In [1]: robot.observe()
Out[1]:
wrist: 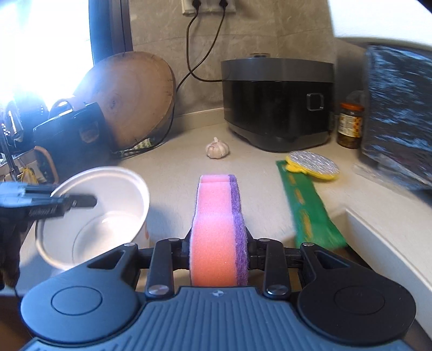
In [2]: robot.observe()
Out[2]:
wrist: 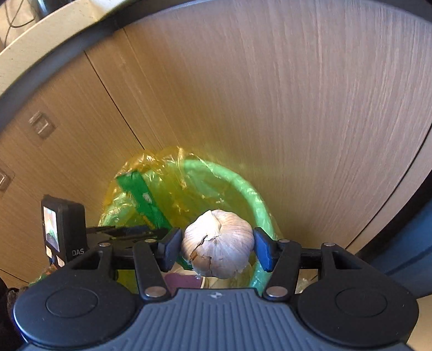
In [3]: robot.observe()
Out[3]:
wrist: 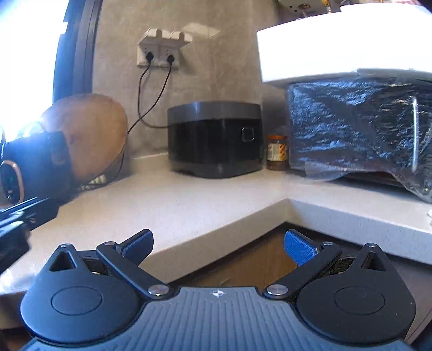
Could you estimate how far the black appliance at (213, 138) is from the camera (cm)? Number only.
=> 54.6
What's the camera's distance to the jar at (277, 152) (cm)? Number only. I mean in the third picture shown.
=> 62.7
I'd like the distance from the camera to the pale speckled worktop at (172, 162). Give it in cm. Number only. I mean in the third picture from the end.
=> 47.7
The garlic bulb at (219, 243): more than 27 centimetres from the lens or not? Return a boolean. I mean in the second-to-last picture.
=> false
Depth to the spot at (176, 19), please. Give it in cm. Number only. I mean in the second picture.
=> 16.7
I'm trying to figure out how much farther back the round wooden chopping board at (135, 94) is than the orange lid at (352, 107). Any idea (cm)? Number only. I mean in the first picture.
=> 12.1
